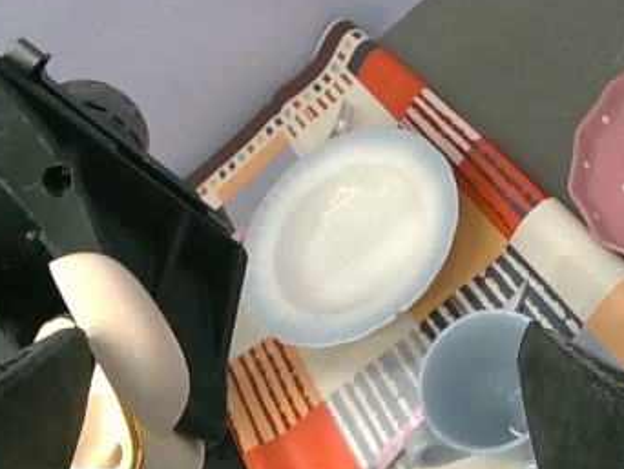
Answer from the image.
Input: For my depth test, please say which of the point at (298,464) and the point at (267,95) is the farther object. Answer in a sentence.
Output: For the point at (298,464) versus the point at (267,95), the deeper object is the point at (267,95).
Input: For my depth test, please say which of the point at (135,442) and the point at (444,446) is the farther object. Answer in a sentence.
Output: For the point at (135,442) versus the point at (444,446), the deeper object is the point at (444,446).
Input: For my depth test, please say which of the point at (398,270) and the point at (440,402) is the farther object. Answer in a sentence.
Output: For the point at (398,270) versus the point at (440,402), the deeper object is the point at (398,270).
